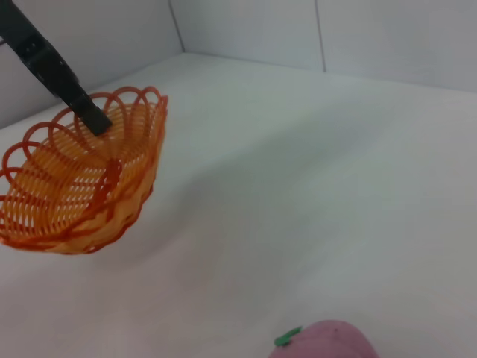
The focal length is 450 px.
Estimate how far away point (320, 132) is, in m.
0.478
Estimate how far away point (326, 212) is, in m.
0.357
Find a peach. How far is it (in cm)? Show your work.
Pixel: (327, 341)
Opposite edges: (276, 338), (367, 338)
Size in the image = 367 − 276 = 91 px
Actual size ≈ 4.2 cm
Depth = focal length × actual size / size in the image = 450 × 4.2 / 91 = 20.8 cm
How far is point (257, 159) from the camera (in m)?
0.462
